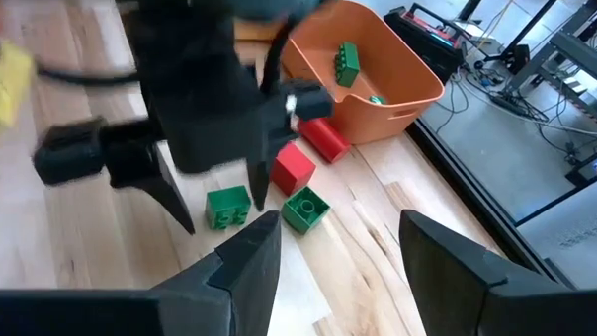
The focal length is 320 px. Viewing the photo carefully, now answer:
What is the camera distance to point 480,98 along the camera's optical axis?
99.12 inches

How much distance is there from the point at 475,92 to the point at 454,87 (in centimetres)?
24.0

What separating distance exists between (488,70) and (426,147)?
302.9 centimetres

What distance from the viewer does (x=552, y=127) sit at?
2492 mm

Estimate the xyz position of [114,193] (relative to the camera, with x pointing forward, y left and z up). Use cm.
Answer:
(27.2, 15.4, -2.1)

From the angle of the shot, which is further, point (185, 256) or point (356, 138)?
point (356, 138)

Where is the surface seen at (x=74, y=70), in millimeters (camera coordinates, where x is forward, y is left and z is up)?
(339, 234, 102)

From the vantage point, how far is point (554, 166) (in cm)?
220.0

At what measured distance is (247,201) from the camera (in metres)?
0.270

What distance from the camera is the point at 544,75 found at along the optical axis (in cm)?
258.7

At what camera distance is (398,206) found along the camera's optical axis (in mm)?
354

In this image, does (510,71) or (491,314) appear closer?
(491,314)

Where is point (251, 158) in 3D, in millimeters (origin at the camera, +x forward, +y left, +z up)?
(168, 24, 5)

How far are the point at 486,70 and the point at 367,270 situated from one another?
10.484 ft

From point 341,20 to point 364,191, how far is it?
0.263 meters

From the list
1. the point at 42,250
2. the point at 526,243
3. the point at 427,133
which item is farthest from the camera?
the point at 427,133

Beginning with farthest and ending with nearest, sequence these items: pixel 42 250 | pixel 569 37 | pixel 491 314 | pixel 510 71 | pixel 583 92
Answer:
1. pixel 510 71
2. pixel 583 92
3. pixel 569 37
4. pixel 42 250
5. pixel 491 314

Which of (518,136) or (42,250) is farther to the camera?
(518,136)

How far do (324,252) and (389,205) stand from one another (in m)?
0.103

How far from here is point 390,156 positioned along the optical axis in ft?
1.316

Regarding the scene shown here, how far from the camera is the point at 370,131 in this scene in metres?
0.368

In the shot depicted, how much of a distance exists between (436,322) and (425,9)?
235.3 centimetres

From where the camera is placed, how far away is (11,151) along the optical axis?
0.882 feet
